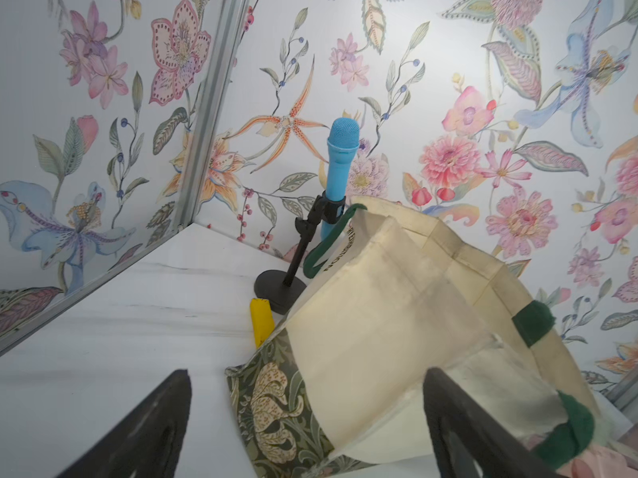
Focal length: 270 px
what depth is the flat yellow bar at pixel (260,320) at
I need it in cm.
about 40.4 centimetres

what depth is the blue microphone at pixel (339,157) at
I need it in cm.
about 39.9 centimetres

what depth is the spot at pixel (247,309) at
I need it in cm.
about 43.1 centimetres

